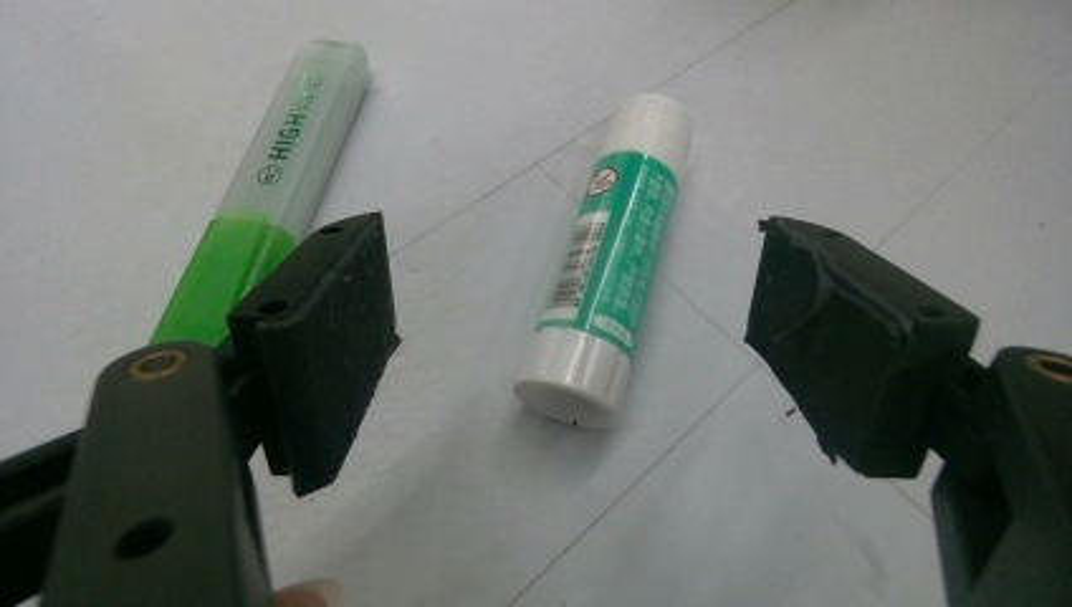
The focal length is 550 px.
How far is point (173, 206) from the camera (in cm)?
17.0
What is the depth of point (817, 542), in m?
0.12
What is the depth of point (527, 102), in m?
0.19
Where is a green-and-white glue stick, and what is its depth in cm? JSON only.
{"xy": [608, 271], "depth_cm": 13.1}
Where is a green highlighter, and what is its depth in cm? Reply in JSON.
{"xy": [271, 178], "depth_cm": 15.7}
